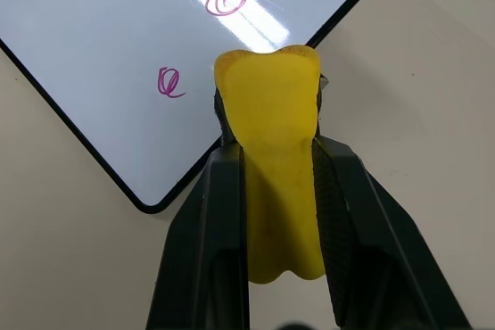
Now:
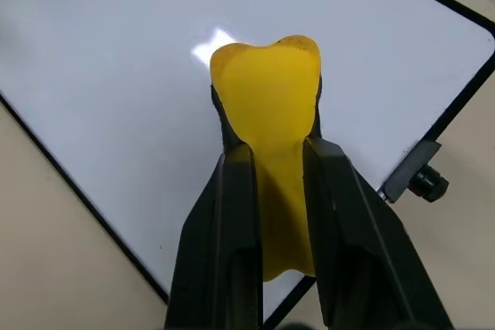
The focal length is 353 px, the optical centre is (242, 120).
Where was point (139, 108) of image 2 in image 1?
[84, 21]
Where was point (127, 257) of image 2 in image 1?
[78, 141]
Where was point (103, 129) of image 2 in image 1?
[56, 39]
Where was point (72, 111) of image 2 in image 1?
[30, 23]
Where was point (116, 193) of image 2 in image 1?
[68, 92]
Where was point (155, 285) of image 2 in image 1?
[99, 162]
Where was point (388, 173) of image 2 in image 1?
hidden
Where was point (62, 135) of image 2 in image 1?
[23, 44]
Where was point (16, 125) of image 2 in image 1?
out of view
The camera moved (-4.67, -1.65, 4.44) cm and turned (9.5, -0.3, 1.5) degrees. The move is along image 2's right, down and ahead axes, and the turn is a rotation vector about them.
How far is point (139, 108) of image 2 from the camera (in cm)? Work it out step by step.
In image 1: (84, 21)
Lens distortion: small
With the camera's turn undone = (84, 21) rotated by (-9.5, 0.3, -1.5) degrees = (89, 86)
Disparity in x = 89 − 139 = -50 px
Pixels from centre = 89 − 242 = -153 px
Depth = (focal length × move right − pixels from centre × move ahead) ÷ disparity = (353 × (-4.67) − (-153) × 4.44) ÷ (-50) = (-1648.51 − (-679.32)) ÷ (-50) = -969.19 ÷ (-50) = 19.4 cm
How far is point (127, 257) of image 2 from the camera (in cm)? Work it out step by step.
In image 1: (78, 141)
Lens distortion: small
With the camera's turn undone = (78, 141) rotated by (-9.5, 0.3, -1.5) degrees = (78, 205)
Disparity in y = 205 − 257 = -52 px
Pixels from centre = 205 − 120 = 85 px
Depth = (focal length × move down − pixels from centre × move ahead) ÷ disparity = (353 × (-1.65) − 85 × 4.44) ÷ (-52) = (-582.45 − 377.4) ÷ (-52) = -959.85 ÷ (-52) = 18.5 cm
